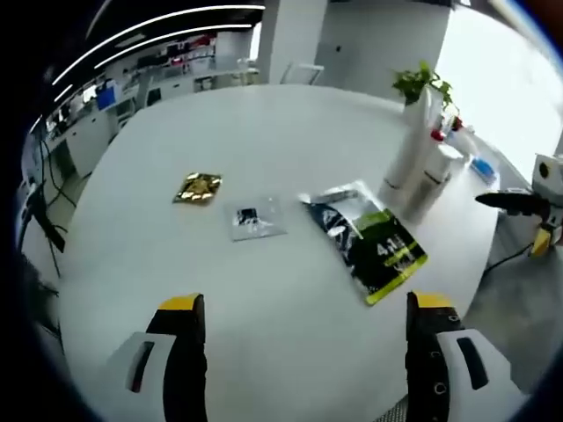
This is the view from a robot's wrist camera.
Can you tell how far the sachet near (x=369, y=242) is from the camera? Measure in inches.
8.3 in

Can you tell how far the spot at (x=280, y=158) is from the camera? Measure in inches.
12.3 in

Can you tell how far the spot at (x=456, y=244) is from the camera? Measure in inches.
9.2 in

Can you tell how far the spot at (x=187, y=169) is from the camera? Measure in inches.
10.5 in

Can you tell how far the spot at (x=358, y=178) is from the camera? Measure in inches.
12.0 in

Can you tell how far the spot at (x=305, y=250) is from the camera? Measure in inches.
7.9 in

